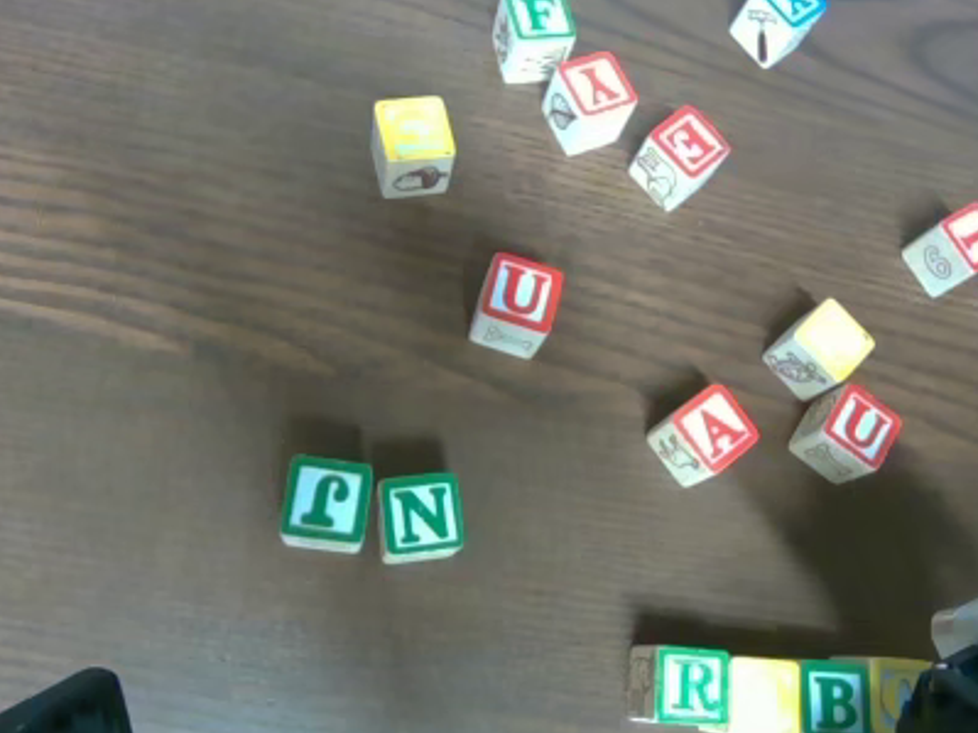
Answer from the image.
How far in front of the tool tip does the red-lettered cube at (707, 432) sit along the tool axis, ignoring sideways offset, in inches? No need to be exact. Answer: 9 in
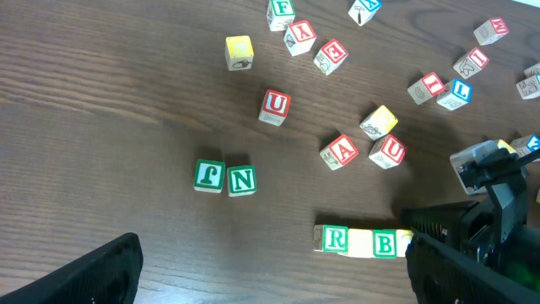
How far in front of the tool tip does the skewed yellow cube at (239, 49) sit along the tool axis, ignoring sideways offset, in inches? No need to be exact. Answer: 11 in
